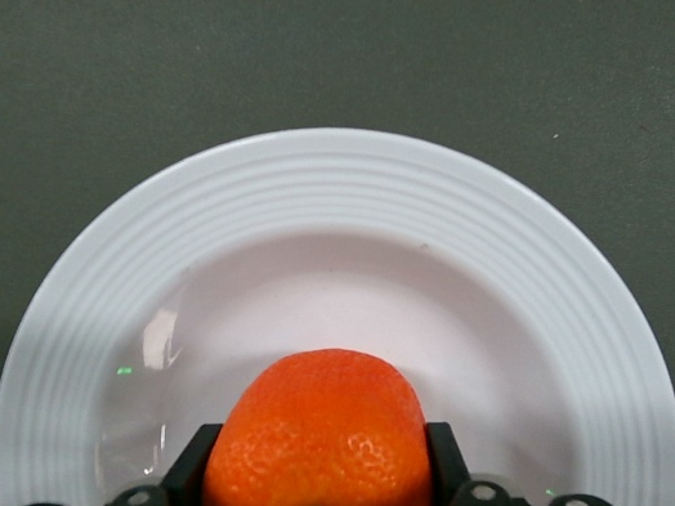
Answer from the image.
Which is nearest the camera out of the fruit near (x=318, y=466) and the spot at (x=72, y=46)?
the fruit near (x=318, y=466)
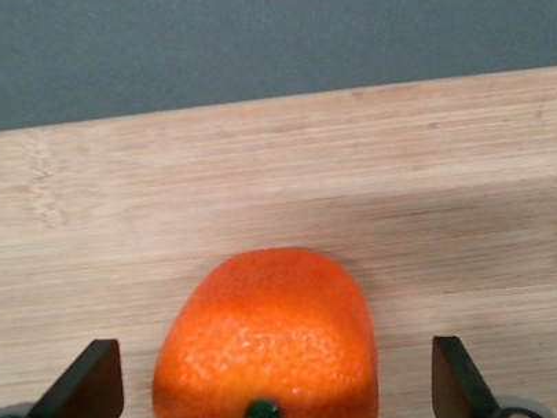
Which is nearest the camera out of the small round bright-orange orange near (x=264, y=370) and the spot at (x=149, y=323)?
the small round bright-orange orange near (x=264, y=370)
